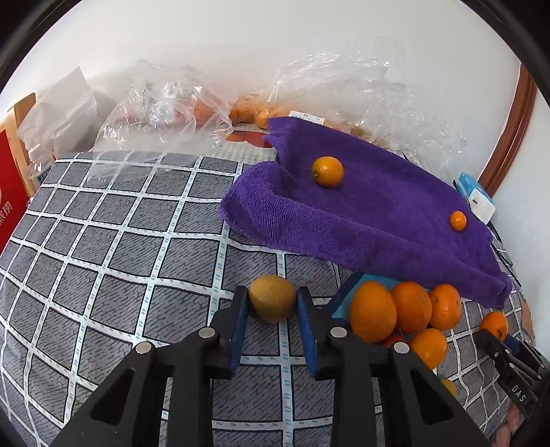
Assuming identical actual sizes, which would cover more pixels: the smaller orange located at [327, 170] or the dull yellow-brown fruit located at [272, 295]? -> The dull yellow-brown fruit.
If this photo were turned upside down, which would then appear higher in it: the smaller orange located at [327, 170] or the dull yellow-brown fruit located at [272, 295]? -> The dull yellow-brown fruit.
If this photo were printed and then turned round through a full circle, which side would the purple towel located at [384, 224] be on, left or right? -> Right.
